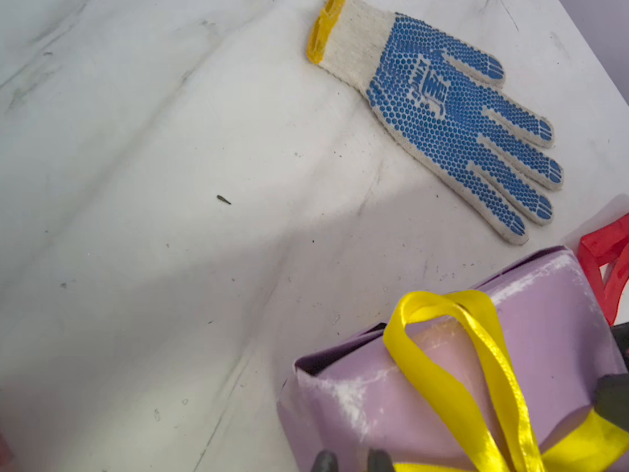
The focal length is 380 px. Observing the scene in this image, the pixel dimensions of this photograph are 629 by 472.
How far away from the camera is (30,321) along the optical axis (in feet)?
0.542

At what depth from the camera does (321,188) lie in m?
0.228

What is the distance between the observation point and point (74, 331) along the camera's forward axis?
168 mm

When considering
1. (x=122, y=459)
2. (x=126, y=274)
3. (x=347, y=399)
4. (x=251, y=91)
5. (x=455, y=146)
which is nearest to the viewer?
(x=347, y=399)

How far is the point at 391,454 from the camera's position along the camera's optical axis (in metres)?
0.109

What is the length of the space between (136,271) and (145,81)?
97 millimetres

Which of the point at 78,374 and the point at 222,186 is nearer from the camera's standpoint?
the point at 78,374

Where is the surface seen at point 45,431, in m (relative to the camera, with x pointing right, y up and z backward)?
(-0.100, -0.069, -0.154)

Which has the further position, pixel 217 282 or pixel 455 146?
pixel 455 146

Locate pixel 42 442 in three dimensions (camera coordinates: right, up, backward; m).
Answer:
(-0.100, -0.072, -0.152)

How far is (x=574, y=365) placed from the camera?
0.470 feet

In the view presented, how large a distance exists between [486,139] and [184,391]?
0.833ft

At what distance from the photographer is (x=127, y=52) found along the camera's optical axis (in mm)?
220

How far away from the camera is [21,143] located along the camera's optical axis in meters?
0.188

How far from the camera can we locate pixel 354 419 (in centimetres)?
11.0

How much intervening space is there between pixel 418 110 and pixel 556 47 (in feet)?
0.771

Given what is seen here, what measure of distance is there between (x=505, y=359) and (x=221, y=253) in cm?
13.6

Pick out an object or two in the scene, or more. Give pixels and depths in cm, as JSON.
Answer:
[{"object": "blue-dotted glove", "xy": [453, 109], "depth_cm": 28.3}]
